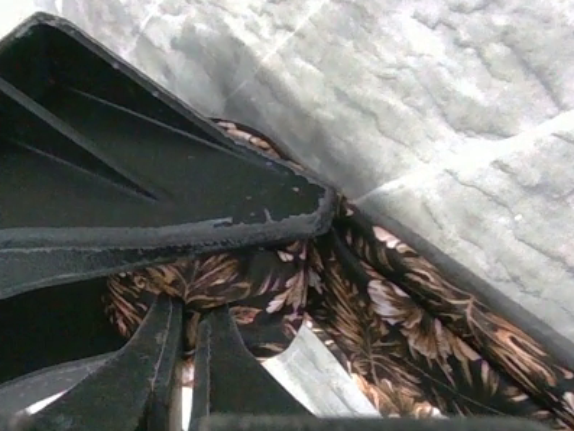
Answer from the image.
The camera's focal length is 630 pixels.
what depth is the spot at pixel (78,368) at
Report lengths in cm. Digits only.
15.0
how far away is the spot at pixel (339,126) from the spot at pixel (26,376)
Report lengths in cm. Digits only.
9.4
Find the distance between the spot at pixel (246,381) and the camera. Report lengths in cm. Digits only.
9.1
